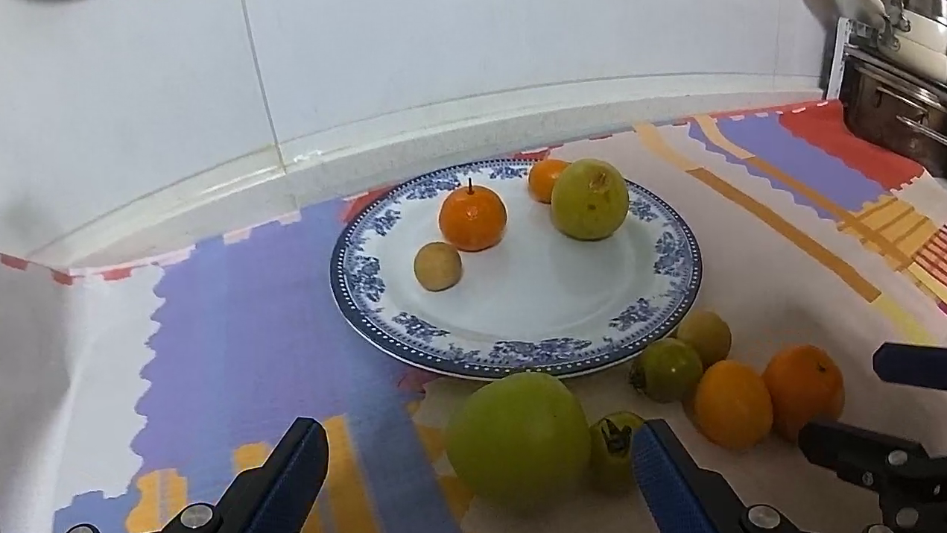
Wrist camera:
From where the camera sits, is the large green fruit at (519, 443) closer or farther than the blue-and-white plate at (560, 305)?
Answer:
Closer
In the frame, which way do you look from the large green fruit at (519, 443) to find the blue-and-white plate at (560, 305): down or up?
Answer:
Up
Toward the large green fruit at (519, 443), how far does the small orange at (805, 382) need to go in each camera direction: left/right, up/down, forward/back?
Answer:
12.1 centimeters to the left, 1.0 centimeters down, 1.5 centimeters back
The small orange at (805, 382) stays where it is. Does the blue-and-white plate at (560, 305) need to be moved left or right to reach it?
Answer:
Right
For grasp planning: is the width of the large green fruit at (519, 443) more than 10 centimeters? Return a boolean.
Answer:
False
